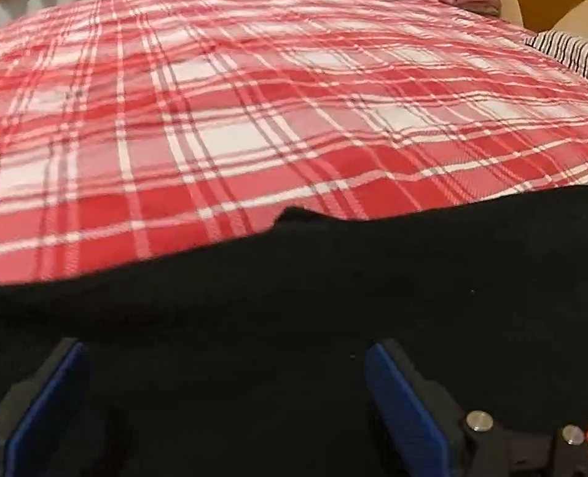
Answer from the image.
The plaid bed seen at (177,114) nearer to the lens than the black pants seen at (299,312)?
no
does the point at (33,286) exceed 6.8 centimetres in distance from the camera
yes
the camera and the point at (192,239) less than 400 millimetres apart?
yes
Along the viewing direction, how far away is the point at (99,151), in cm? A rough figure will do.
24 centimetres from the camera.
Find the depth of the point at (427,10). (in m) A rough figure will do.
The camera is 0.85 metres from the point at (427,10).
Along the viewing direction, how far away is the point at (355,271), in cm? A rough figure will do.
That's 17 centimetres.
